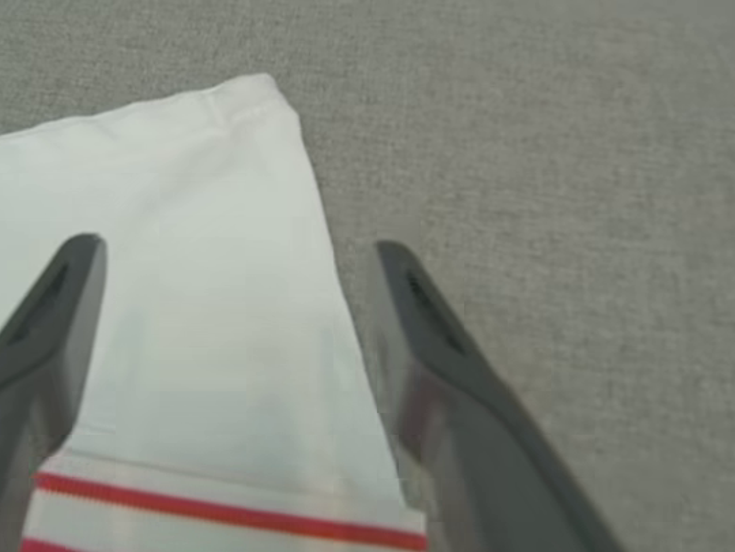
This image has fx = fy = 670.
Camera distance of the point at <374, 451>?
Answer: It's 15 centimetres away.
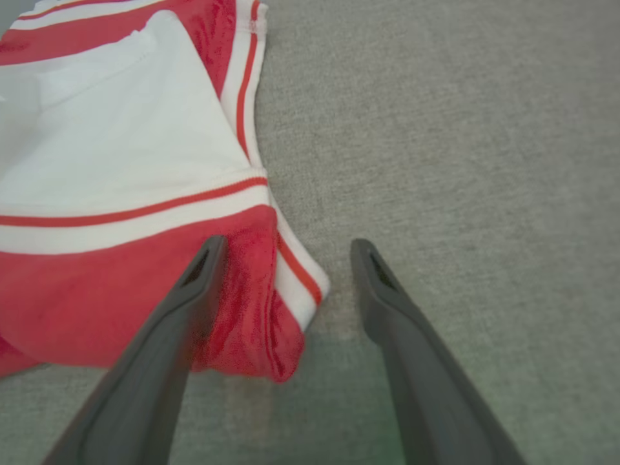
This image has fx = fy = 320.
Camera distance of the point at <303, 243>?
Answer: It's 11 centimetres away.
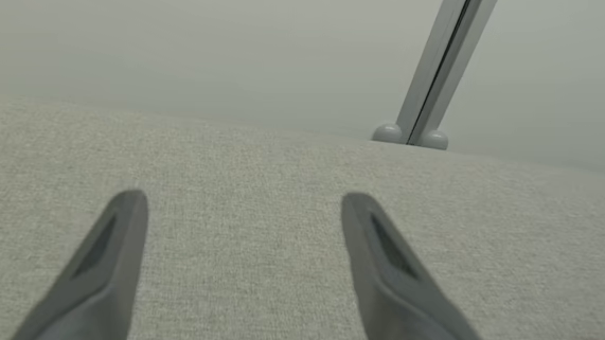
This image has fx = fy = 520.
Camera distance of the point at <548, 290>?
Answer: It's 30 centimetres away.
